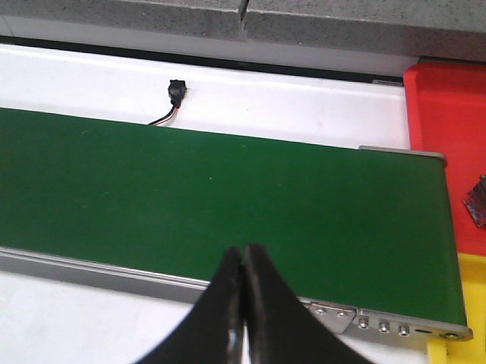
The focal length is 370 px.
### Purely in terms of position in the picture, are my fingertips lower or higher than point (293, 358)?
Higher

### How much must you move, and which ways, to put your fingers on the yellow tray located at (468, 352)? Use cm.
Right 18.6 cm / down 18.0 cm / forward 14.6 cm

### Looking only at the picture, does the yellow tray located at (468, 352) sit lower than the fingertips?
Yes

